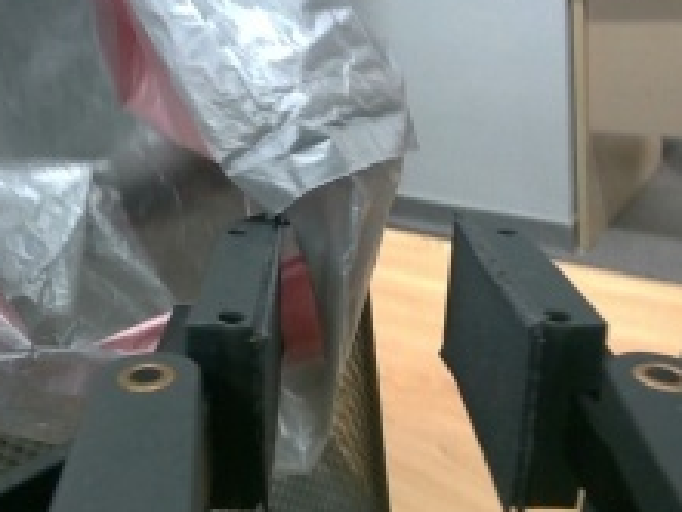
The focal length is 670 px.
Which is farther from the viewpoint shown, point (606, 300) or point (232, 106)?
point (606, 300)

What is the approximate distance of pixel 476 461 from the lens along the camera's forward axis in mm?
409

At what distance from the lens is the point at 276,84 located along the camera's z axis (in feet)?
0.322

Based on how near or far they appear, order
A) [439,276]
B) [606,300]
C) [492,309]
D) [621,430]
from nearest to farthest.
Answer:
[621,430]
[492,309]
[606,300]
[439,276]

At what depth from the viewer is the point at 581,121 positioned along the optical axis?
62.76 inches

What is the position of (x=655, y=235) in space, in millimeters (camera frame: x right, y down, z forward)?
(803, -53, 1751)

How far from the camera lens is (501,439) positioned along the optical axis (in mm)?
88

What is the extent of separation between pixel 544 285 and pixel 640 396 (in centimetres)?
2.1

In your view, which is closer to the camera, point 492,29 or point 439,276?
point 439,276

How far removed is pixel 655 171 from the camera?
6.739 ft

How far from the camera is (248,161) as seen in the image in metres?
0.098

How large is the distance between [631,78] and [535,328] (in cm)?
159.0

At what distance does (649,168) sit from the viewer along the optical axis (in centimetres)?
201.1

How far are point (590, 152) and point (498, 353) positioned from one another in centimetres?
168.6

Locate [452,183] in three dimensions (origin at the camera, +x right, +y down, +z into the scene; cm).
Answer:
(30.9, -20.5, 189.4)

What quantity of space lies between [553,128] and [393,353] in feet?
4.167

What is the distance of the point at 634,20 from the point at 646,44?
58 millimetres

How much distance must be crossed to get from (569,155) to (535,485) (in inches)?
65.85

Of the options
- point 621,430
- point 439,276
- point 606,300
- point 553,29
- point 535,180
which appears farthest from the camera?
point 535,180

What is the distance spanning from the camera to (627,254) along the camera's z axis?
1697mm

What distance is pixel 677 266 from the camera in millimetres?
1606

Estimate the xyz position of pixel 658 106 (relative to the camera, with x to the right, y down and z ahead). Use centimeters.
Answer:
(69.3, -32.9, 148.1)
